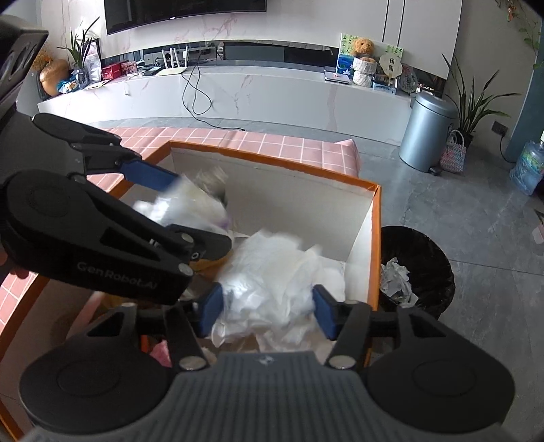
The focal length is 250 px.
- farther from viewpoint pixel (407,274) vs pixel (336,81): Pixel (336,81).
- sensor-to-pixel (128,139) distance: 0.5 m.
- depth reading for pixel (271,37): 1.2 m.
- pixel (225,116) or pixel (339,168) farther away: Pixel (225,116).
